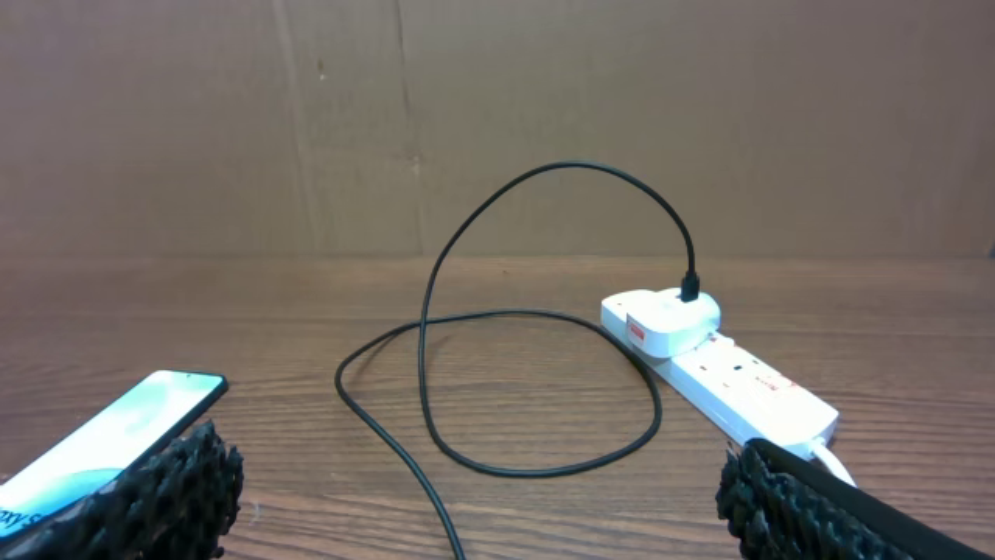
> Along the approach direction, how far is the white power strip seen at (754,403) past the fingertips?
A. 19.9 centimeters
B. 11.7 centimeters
A. 19.9 centimeters
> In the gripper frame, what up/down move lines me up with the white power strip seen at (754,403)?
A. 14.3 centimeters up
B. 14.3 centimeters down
B. 14.3 centimeters down
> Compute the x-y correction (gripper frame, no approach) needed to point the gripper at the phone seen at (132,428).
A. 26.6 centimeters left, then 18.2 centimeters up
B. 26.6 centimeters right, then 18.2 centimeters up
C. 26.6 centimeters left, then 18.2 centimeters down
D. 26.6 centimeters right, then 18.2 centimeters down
C. 26.6 centimeters left, then 18.2 centimeters down
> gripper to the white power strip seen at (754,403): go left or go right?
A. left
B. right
B. right
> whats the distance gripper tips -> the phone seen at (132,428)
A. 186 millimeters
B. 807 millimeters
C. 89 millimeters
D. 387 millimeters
D. 387 millimeters
